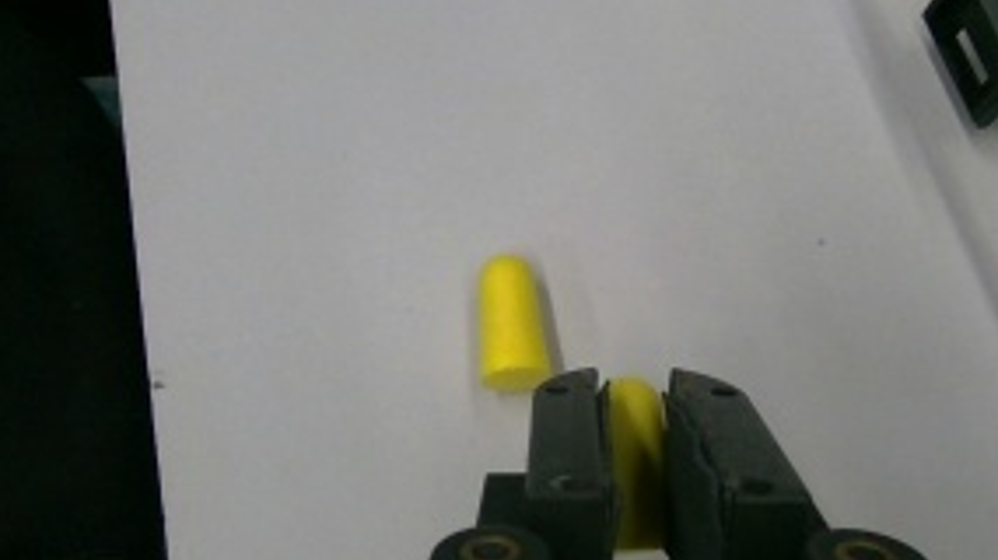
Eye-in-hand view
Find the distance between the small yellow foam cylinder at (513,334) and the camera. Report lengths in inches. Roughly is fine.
5 in

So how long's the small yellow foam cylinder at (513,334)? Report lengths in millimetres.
25 mm

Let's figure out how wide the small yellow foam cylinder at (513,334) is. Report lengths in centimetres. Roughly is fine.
1 cm

